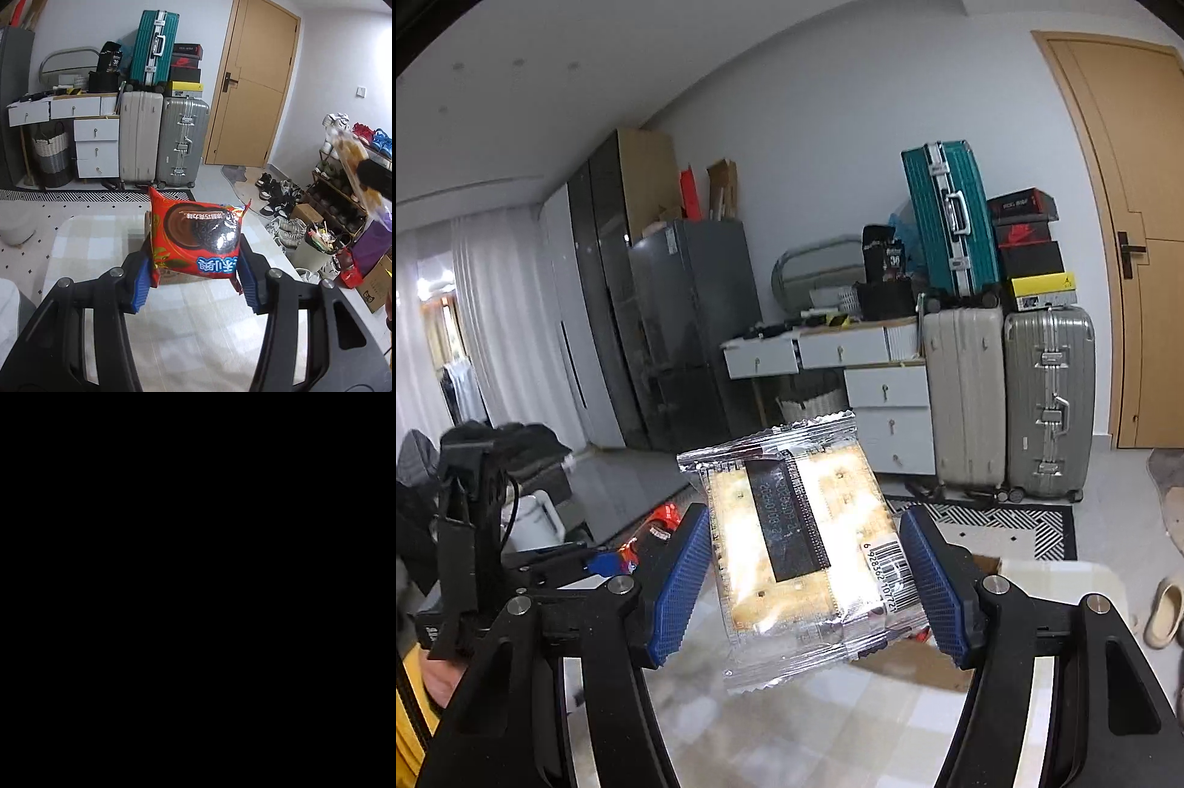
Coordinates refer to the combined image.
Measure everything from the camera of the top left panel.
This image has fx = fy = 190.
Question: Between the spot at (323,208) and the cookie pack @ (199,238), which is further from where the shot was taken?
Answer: the spot at (323,208)

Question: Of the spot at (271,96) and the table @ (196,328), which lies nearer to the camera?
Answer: the table @ (196,328)

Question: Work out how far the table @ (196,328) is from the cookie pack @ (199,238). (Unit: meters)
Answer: about 0.357 meters

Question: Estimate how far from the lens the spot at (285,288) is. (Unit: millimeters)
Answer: about 74 millimeters

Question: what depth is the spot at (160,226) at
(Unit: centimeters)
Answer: about 11.0 centimeters

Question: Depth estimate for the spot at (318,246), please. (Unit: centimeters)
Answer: about 98.7 centimeters

